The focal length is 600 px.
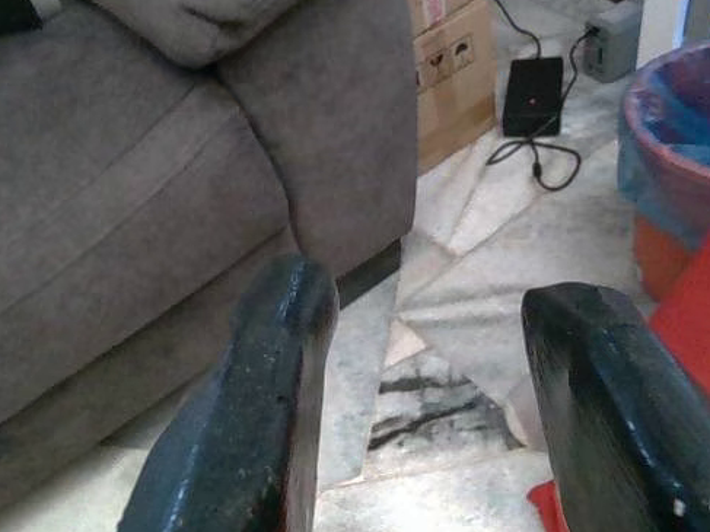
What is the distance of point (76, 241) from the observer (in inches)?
20.22

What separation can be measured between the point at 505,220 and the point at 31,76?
622mm

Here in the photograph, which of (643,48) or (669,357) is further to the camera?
(643,48)

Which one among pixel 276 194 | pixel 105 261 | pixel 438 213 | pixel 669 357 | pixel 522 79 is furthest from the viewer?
pixel 522 79

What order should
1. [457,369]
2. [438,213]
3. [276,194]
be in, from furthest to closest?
[438,213] > [457,369] > [276,194]

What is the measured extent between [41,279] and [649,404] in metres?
0.539

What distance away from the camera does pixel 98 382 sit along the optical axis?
63.3 cm

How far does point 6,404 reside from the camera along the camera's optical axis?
56.3 centimetres

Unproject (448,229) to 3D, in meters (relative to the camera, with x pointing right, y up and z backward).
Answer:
(0.141, 0.055, -0.891)

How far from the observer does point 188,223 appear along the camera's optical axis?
55.9 centimetres

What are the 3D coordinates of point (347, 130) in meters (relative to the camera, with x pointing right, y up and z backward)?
(-0.008, 0.146, -0.638)

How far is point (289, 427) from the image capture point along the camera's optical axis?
6.1 centimetres

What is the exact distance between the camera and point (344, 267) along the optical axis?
2.475 feet

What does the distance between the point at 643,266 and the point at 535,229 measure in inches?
6.88

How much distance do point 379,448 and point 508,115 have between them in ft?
1.966

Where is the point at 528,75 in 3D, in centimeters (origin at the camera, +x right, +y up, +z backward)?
(31.2, 34.4, -104.7)

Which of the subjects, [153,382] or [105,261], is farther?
[153,382]

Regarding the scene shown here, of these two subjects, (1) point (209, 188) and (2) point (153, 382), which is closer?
(1) point (209, 188)

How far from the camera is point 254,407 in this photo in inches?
2.47

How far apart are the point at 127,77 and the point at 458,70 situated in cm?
53.4

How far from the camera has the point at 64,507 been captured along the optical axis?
2.423 feet

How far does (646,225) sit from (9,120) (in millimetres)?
647

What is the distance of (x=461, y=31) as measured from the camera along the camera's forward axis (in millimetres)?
878
